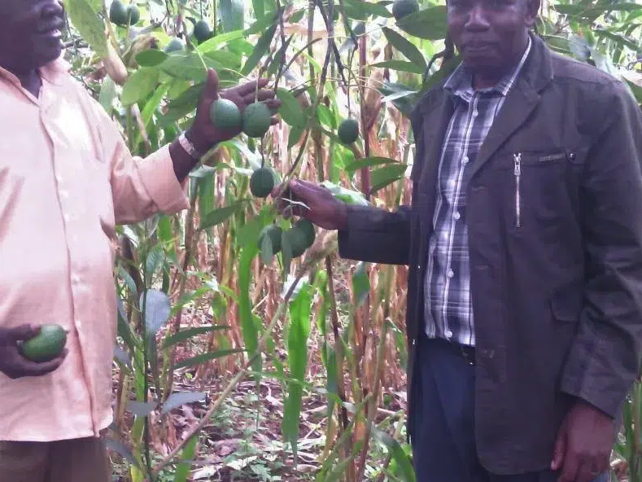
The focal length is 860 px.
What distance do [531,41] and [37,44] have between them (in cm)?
78

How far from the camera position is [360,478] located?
6.22ft

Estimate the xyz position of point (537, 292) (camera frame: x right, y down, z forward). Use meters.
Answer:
(0.33, 0.08, 1.31)

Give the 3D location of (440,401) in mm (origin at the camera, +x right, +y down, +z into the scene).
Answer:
(202, 272, 1455)

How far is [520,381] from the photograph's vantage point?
4.30ft

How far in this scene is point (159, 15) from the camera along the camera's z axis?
3073 millimetres

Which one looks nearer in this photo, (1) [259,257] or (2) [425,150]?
(2) [425,150]

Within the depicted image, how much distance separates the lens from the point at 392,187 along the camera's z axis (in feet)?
7.44

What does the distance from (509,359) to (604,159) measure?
12.9 inches

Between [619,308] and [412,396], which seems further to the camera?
[412,396]

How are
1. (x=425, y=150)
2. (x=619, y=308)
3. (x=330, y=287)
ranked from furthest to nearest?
(x=330, y=287), (x=425, y=150), (x=619, y=308)

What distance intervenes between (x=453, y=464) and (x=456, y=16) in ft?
2.40

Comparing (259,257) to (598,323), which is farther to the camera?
(259,257)

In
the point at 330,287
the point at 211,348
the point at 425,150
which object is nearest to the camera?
the point at 425,150

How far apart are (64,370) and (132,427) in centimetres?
95

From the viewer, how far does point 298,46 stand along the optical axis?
3.15 metres

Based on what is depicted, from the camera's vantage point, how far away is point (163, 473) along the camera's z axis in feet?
8.11

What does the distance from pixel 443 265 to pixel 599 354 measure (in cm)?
29

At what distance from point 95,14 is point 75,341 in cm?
53

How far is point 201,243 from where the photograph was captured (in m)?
3.39

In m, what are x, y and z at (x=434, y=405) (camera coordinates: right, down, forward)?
(0.19, 0.28, 1.47)

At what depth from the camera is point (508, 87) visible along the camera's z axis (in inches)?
54.4

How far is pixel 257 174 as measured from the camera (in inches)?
65.2
